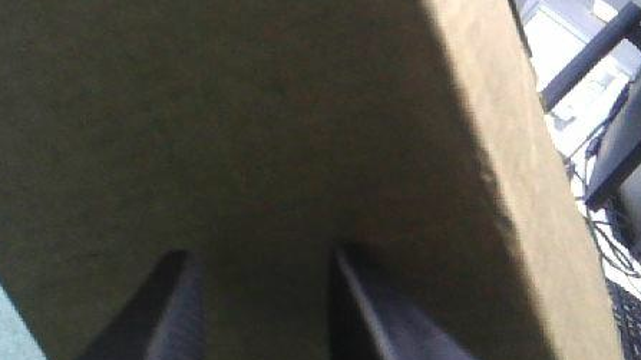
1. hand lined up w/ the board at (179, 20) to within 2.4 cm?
no
